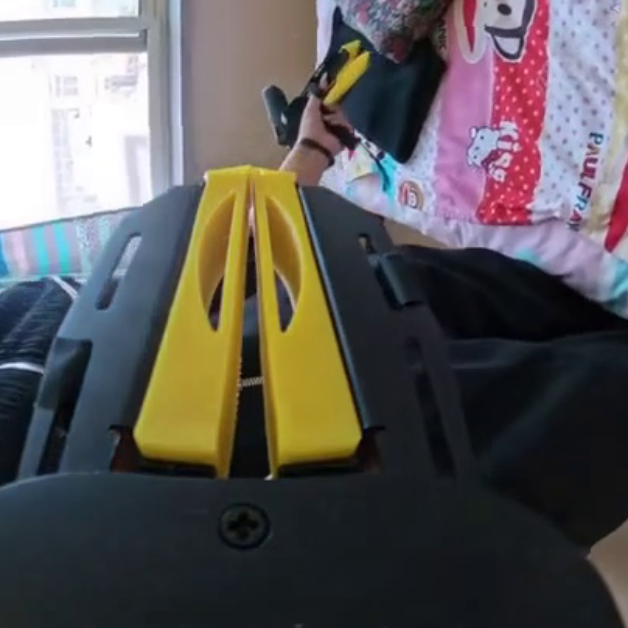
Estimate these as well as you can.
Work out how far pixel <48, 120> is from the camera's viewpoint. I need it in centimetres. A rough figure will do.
123 centimetres

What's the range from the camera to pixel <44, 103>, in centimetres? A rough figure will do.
119 centimetres

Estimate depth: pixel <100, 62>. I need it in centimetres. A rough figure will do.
122 centimetres

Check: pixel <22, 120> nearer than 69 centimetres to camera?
no

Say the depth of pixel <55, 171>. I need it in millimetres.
1324 millimetres

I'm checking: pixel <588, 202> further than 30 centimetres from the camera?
yes

